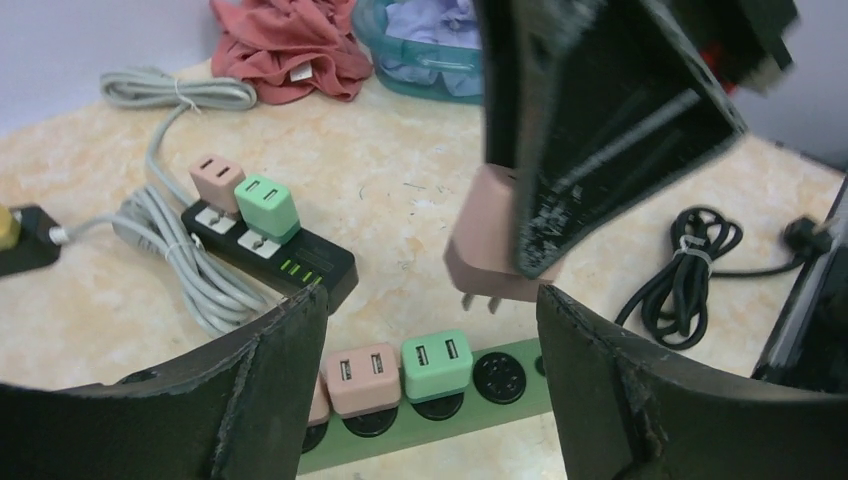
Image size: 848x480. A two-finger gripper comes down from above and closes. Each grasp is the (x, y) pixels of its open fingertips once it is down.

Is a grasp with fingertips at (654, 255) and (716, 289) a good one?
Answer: Yes

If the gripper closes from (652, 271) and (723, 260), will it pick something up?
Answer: No

